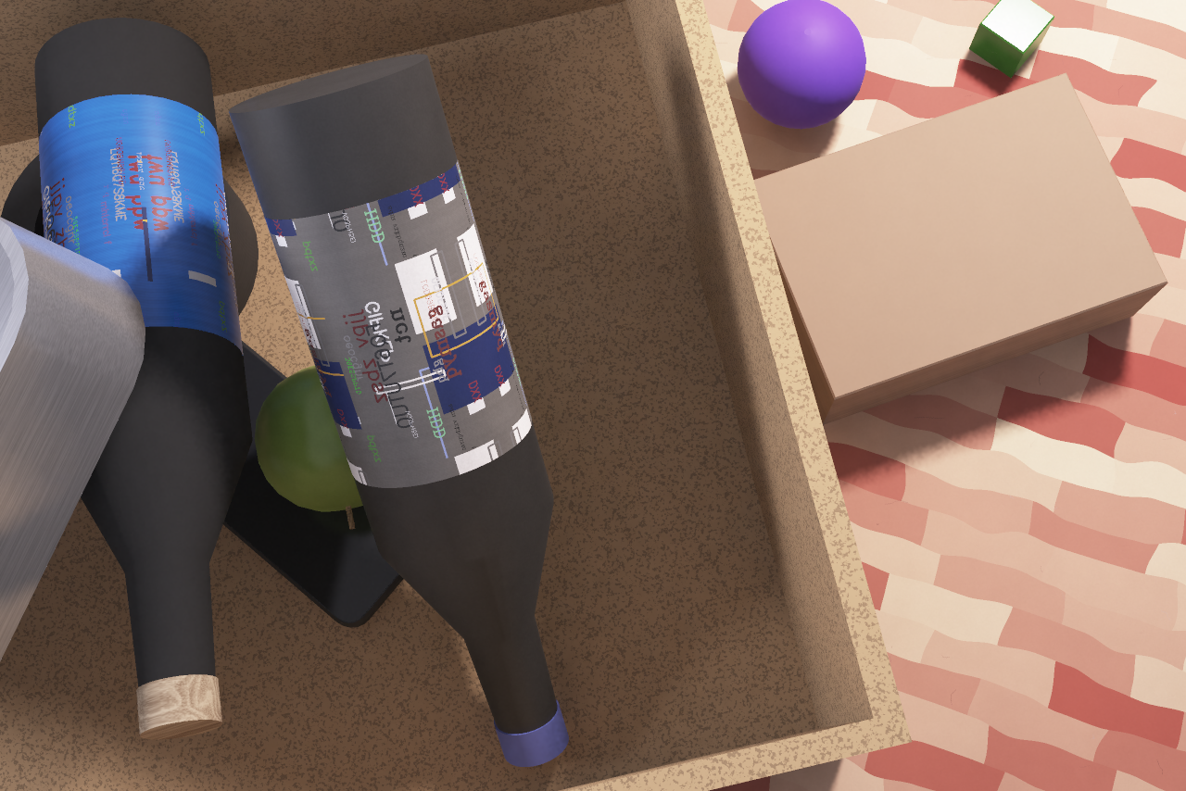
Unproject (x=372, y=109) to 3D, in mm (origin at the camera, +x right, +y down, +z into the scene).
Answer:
(-77, -100, 486)

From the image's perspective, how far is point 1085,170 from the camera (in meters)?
0.639

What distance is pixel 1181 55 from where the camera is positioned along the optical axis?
70.6 centimetres

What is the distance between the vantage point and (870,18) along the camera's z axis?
720mm

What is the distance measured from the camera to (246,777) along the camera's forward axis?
25.01 inches

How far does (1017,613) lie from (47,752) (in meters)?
0.452

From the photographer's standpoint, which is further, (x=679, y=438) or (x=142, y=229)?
(x=679, y=438)

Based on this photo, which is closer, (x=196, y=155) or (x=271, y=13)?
(x=196, y=155)

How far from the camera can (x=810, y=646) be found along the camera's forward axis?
0.592 meters

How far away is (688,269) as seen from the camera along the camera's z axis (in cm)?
68.7

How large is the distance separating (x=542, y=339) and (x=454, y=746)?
197 mm

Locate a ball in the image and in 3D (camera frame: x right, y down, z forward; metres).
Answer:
[801,63], at (0.098, -0.155, 0.651)

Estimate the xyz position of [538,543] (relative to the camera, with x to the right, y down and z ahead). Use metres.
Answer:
(-0.022, 0.060, 0.566)

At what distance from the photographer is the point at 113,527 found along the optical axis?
0.536 m

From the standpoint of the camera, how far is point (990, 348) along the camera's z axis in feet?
2.065

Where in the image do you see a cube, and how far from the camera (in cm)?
(1011, 33), 68.5 cm

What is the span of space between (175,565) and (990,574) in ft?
1.191

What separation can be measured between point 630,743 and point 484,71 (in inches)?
13.59

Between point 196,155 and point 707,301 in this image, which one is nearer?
point 196,155
